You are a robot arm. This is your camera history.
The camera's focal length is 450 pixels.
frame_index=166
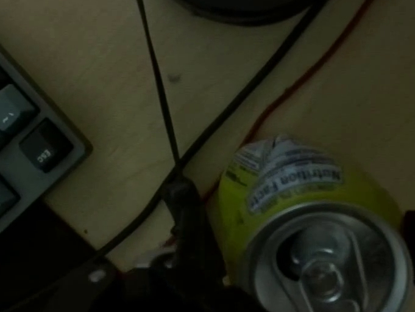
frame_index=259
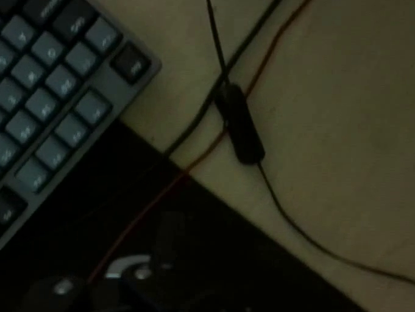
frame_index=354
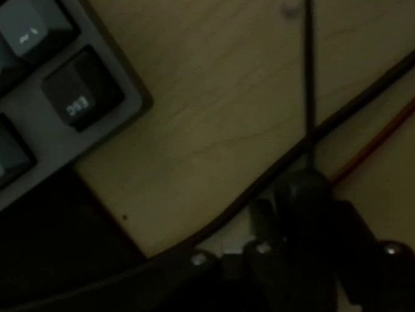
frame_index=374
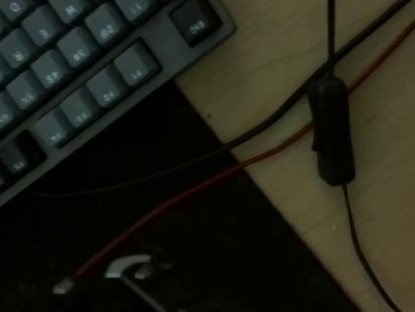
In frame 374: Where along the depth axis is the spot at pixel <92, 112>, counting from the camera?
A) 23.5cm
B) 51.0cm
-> A)
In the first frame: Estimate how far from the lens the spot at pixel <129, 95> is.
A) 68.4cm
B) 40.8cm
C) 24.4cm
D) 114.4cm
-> C)
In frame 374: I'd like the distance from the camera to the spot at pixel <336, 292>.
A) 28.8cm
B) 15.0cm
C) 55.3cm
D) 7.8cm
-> A)
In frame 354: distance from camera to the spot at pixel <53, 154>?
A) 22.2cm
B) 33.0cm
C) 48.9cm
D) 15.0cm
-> D)
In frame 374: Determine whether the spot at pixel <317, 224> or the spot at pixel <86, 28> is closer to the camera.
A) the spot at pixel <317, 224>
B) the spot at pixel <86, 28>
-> B)
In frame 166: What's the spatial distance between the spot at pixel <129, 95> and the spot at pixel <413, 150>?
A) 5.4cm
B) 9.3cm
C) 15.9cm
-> C)
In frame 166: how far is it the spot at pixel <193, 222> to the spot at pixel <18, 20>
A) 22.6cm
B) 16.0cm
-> B)
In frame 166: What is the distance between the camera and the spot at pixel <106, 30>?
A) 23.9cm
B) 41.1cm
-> A)
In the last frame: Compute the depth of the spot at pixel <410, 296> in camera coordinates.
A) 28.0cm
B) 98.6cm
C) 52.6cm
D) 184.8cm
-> A)
